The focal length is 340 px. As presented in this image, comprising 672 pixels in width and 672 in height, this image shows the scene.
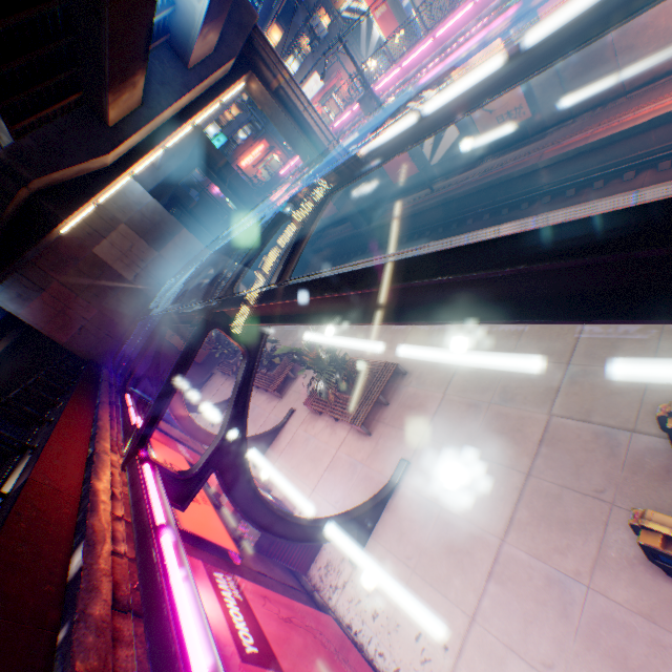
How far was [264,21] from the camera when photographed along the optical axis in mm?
35344

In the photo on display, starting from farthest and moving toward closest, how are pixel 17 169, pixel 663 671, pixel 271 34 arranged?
pixel 271 34 > pixel 17 169 > pixel 663 671

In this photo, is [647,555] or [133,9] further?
[133,9]

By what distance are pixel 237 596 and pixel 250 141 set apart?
59.9m

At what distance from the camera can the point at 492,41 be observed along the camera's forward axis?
6172 mm

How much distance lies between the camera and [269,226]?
7.01 meters

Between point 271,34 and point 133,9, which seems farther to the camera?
point 271,34

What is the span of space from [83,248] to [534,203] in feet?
93.0

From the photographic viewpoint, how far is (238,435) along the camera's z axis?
22.4 feet

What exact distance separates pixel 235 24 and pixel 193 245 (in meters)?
14.6

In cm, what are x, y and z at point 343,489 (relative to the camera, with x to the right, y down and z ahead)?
(25, 480, 1048)

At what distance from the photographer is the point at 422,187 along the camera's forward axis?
78.7 feet

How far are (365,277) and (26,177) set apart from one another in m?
19.0

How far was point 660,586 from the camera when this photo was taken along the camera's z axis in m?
5.14

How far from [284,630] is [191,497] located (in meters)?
2.77

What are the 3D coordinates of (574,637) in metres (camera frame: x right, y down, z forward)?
(3.82, 4.83, 5.37)

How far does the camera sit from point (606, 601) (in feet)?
17.7

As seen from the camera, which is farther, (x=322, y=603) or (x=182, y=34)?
(x=182, y=34)

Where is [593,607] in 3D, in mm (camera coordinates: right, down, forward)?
(4184, 4405, 5453)

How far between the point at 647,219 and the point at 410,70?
22892 mm

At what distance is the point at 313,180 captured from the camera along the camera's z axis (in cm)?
764

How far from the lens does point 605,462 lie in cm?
661

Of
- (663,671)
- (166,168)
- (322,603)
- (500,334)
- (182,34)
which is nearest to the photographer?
(663,671)
